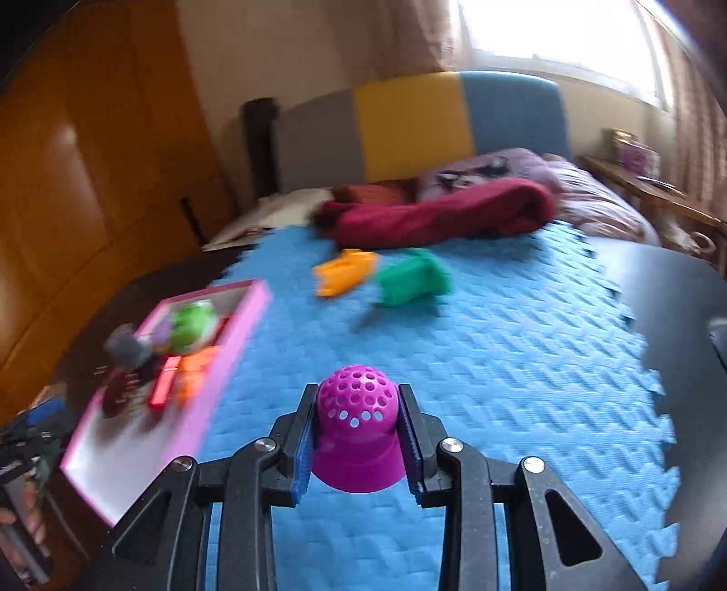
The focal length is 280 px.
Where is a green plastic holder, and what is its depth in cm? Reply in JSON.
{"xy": [420, 276], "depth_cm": 25.1}
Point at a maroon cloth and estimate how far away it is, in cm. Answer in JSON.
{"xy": [503, 206], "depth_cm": 29.0}
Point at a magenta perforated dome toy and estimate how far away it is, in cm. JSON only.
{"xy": [357, 456], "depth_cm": 9.8}
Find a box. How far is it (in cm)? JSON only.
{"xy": [135, 454], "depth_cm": 18.1}
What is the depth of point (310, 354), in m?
0.243
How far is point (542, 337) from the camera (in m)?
0.197
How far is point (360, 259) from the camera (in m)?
0.299
